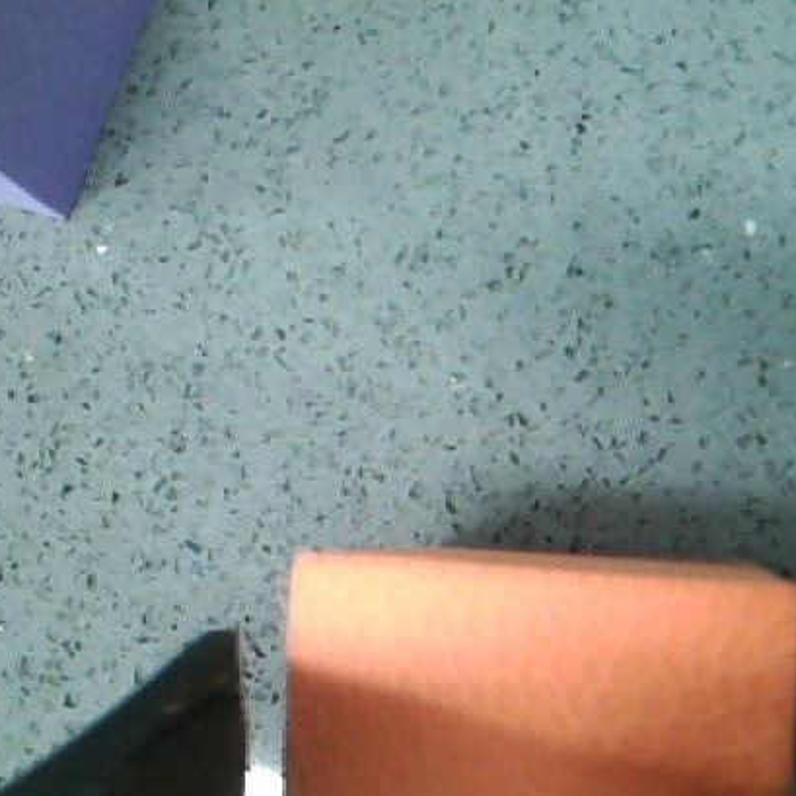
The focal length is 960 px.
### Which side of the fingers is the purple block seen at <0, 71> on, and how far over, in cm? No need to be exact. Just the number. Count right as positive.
-9

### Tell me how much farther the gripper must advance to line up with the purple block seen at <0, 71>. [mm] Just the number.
85

